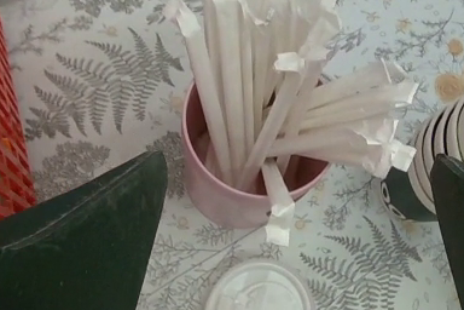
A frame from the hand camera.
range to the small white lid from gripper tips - 298 millimetres
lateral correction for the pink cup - left
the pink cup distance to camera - 326 millimetres
